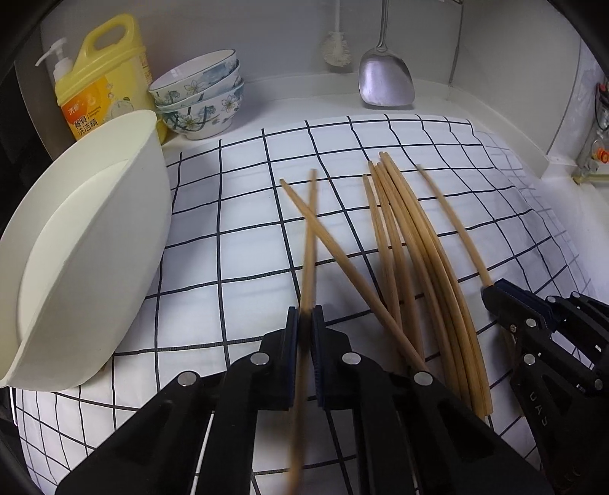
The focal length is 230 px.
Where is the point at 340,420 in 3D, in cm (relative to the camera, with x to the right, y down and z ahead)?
(1.8, 8.5, 9.7)

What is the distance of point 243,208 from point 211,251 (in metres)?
0.044

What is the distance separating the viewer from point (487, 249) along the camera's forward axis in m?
0.149

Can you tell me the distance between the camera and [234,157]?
211mm

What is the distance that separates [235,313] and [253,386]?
0.068m

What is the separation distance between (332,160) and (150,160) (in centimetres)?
15.7

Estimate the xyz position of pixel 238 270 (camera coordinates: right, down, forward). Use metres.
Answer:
(-0.043, 0.010, 0.146)

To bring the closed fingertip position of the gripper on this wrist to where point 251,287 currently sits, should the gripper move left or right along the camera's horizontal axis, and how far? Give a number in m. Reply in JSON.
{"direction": "left", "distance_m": 0.032}

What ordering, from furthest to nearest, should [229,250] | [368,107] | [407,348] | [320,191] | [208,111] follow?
[368,107]
[208,111]
[320,191]
[229,250]
[407,348]

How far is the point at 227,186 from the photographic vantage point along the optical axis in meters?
0.193

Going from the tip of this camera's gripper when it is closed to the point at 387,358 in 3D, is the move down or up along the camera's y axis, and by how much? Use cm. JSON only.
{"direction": "down", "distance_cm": 2.2}

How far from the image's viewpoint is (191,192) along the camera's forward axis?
0.193 m

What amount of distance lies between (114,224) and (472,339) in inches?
8.21

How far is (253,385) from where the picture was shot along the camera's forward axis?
0.219 feet

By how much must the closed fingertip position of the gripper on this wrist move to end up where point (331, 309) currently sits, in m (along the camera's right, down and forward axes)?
(0.016, -0.003, 0.001)

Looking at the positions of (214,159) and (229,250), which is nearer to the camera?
(229,250)

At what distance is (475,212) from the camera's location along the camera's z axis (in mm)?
170

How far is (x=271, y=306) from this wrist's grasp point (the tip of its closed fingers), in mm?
20

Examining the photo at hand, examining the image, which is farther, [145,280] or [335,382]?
[145,280]

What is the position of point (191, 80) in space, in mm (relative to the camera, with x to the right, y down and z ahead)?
(-117, -179, 170)

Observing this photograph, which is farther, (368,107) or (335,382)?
(368,107)

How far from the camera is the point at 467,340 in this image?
0.108 meters

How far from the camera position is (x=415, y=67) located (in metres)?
0.301

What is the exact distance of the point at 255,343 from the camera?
121mm

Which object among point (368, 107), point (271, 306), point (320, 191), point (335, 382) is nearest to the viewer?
point (335, 382)

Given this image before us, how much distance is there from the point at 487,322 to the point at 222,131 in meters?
0.341

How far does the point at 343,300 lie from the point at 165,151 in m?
0.292
